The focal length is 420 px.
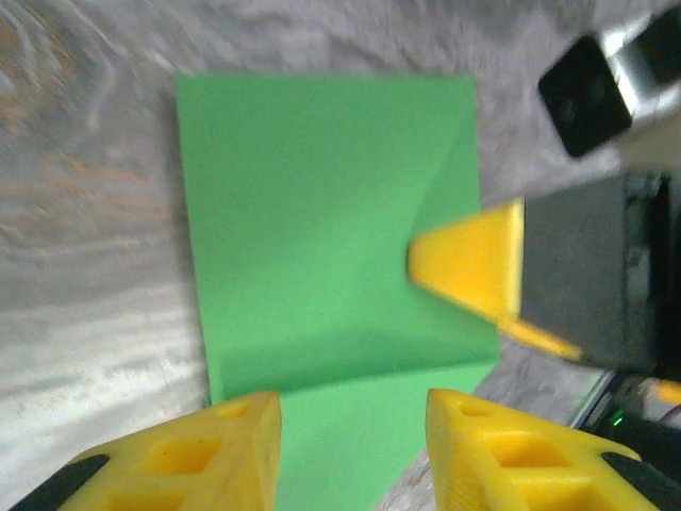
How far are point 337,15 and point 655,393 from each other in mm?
501

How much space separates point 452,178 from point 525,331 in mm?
63

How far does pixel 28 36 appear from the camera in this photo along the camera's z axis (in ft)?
0.344

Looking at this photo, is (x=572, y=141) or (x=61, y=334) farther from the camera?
(x=572, y=141)

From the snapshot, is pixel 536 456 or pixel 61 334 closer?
pixel 536 456

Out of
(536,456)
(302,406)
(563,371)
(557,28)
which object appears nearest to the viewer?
(536,456)

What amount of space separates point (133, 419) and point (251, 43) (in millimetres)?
128

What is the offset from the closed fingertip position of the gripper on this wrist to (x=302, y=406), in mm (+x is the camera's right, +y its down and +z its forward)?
(-15, 14, 44)

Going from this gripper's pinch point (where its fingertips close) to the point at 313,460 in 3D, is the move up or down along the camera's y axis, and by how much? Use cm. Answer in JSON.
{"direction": "down", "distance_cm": 3.4}

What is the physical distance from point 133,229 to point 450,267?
0.318 feet

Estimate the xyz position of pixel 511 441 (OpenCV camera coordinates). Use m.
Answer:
(0.028, 0.031, 0.070)

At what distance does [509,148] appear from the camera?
0.834ft

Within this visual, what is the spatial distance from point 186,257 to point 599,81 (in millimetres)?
164

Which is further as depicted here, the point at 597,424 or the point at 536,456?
the point at 597,424

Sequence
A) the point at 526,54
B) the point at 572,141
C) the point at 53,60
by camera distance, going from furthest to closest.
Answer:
the point at 526,54, the point at 572,141, the point at 53,60

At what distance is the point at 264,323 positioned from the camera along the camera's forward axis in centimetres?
13.5

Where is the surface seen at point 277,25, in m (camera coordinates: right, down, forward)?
(-0.025, -0.083, 0.150)

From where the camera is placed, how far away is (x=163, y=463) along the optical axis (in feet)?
0.227

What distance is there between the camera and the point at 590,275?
0.399 ft

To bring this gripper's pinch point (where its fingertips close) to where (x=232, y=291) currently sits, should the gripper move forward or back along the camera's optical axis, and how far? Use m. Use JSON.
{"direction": "forward", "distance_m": 0.039}

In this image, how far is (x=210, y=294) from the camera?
0.130 metres

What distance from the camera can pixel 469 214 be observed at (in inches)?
6.33

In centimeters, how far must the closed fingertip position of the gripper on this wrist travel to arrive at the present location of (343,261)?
6.0

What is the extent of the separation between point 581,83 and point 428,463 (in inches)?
7.49

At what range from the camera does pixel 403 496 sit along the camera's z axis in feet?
0.665

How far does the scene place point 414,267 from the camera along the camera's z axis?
0.144 m

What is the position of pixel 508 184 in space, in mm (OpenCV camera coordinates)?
(99, -44, 255)
